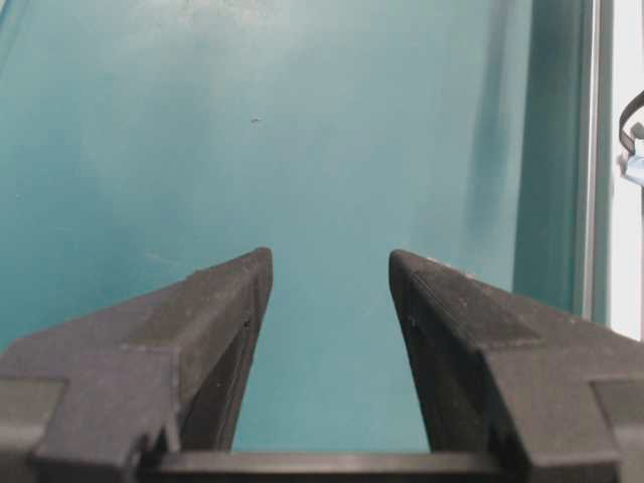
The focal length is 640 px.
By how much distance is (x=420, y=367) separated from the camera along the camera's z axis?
0.422 ft

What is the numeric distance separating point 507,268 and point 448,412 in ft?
0.463

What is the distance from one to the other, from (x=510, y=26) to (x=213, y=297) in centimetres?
22.2

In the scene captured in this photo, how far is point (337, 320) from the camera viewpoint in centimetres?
23.1

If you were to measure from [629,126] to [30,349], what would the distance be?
0.206 meters

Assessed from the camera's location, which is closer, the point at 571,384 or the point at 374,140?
the point at 571,384

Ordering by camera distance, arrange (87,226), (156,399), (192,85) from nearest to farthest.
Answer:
(156,399)
(87,226)
(192,85)

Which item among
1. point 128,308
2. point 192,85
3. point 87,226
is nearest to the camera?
point 128,308

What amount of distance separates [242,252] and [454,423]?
0.142 metres

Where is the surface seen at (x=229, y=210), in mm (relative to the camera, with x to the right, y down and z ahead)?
(-30, -10, 241)

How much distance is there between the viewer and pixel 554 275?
0.240 meters

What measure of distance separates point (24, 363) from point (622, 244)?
199mm

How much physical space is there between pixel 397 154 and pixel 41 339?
7.44 inches

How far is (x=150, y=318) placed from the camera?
9.1 cm

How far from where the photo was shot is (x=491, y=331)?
0.280ft

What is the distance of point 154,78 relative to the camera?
0.842 ft

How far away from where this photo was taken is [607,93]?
24.2 centimetres

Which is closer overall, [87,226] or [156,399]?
[156,399]

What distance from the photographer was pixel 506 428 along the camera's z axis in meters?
0.068

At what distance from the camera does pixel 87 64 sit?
25.7cm

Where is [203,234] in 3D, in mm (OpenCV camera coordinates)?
(-40, -1, 238)

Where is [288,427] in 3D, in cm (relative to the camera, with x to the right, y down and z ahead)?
(-0.8, 6.5, 21.9)
